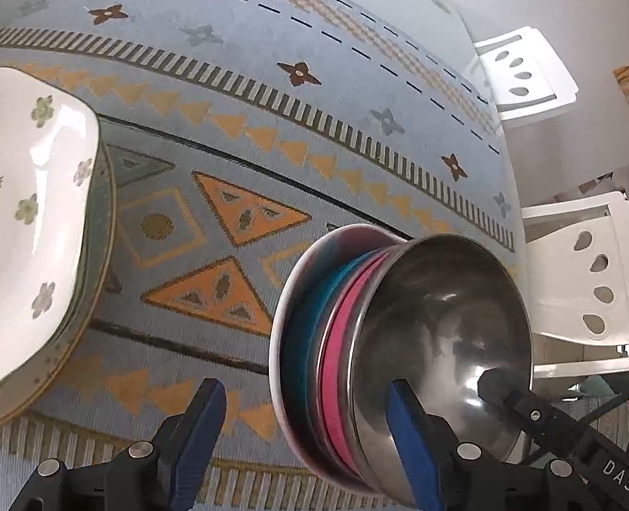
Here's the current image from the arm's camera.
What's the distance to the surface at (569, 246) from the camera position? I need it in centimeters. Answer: 54.9
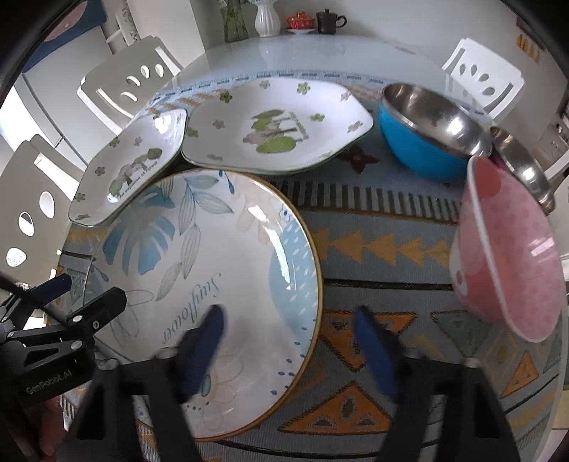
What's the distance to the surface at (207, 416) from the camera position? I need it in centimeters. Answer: 10.2
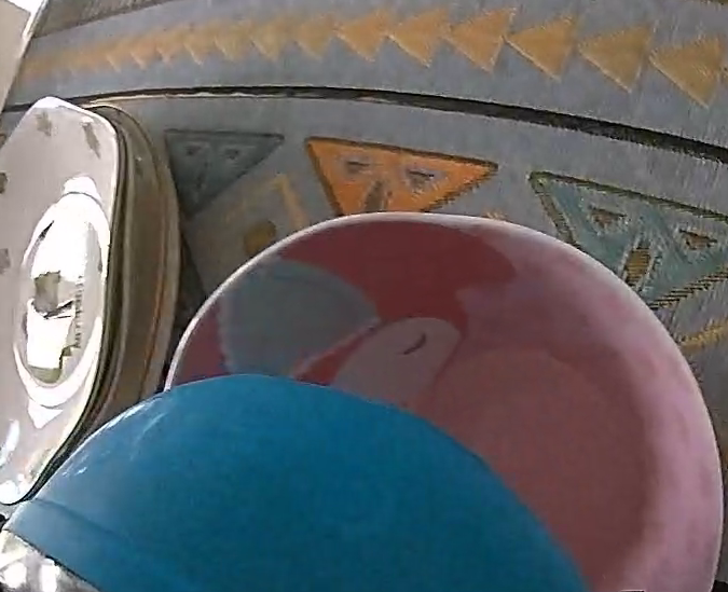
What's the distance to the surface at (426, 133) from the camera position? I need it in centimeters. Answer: 24.0
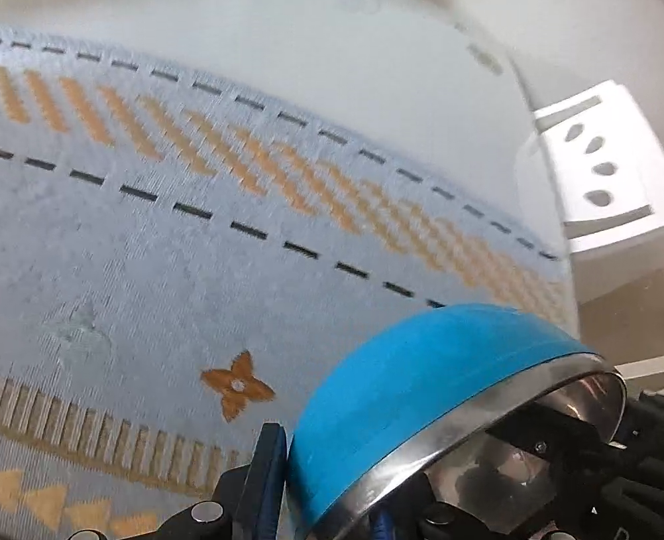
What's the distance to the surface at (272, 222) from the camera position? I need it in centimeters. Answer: 28.3
